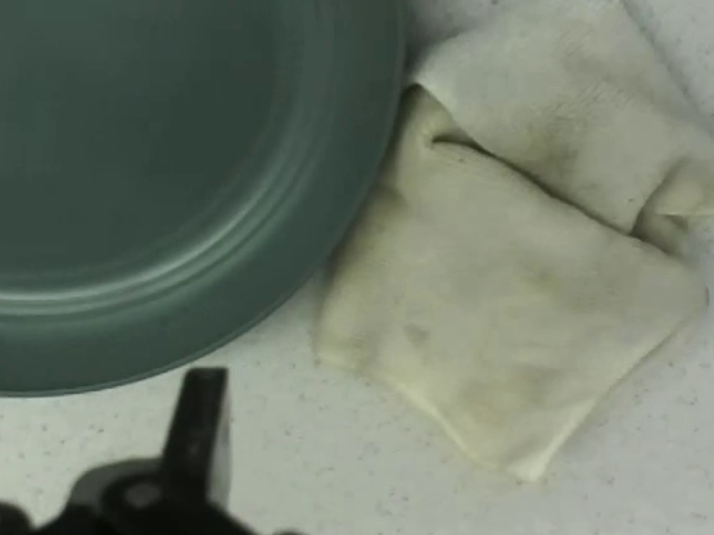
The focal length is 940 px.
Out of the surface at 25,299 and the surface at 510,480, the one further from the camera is the surface at 510,480.
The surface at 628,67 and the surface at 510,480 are 19.8 centimeters apart.
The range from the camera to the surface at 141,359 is 33.9 centimeters.
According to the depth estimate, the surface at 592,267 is 35.5 centimeters from the camera.
